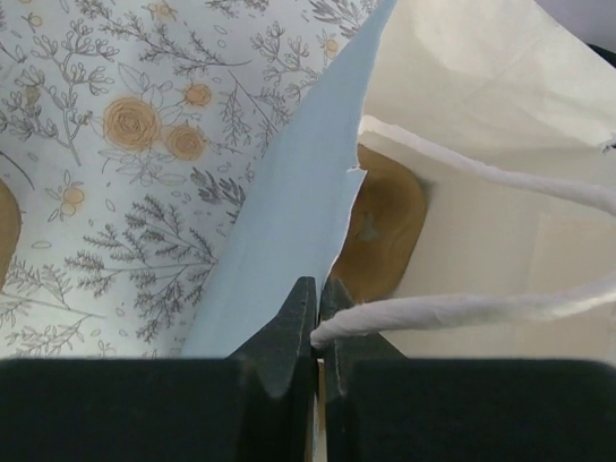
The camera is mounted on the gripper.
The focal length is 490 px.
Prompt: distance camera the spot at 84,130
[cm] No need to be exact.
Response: 35 cm

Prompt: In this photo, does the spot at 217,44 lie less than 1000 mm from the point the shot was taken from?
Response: yes

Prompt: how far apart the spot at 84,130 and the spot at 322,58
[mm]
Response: 208 mm

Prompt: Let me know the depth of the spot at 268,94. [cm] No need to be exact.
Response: 41 cm

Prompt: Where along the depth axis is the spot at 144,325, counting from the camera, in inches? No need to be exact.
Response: 14 in

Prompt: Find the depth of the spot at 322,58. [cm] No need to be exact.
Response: 43 cm

